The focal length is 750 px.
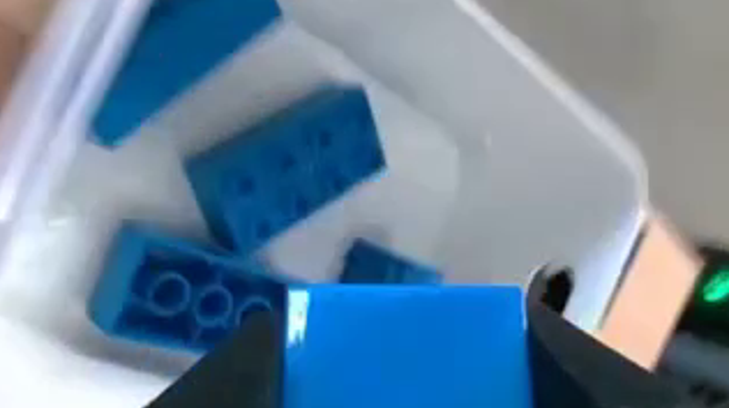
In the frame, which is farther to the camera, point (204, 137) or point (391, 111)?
point (391, 111)

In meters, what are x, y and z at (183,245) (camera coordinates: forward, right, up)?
(0.227, -0.056, -0.013)

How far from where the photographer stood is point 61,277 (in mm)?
232

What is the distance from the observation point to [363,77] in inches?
11.25

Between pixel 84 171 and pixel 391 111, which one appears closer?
pixel 84 171

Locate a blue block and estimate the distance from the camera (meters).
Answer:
[404,360], 0.091 meters

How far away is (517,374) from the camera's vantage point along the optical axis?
91 mm

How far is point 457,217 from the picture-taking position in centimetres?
32.2

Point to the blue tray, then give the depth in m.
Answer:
(259, 141), 0.245 m

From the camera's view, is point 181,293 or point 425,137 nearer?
point 181,293

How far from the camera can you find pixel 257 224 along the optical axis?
0.247 m

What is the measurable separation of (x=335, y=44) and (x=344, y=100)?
0.081ft

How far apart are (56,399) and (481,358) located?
6.74 inches

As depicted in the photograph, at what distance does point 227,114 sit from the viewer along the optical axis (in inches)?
10.19

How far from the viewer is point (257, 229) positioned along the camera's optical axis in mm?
247

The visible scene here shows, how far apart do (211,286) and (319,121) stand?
0.067 m

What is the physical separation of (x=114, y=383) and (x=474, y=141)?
16.5 cm

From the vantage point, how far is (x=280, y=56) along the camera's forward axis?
0.267m

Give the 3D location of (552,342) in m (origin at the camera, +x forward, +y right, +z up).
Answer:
(0.090, 0.022, -0.016)
